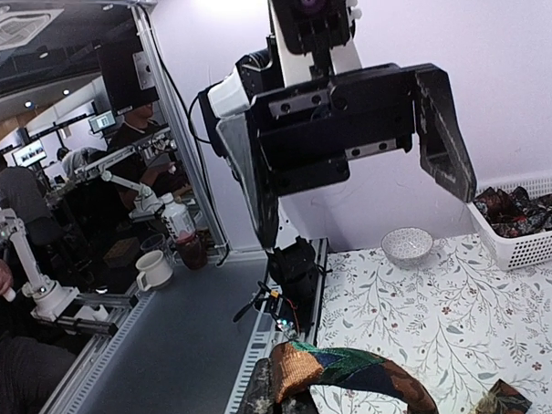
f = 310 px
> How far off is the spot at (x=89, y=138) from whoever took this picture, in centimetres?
331.5 centimetres
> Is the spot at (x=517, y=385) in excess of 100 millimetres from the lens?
yes
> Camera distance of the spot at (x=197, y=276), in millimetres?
829 millimetres
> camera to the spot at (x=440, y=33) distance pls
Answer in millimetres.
536 millimetres
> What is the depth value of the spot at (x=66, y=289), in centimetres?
84.2 centimetres
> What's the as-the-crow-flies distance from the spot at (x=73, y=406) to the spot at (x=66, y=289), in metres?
0.477 metres
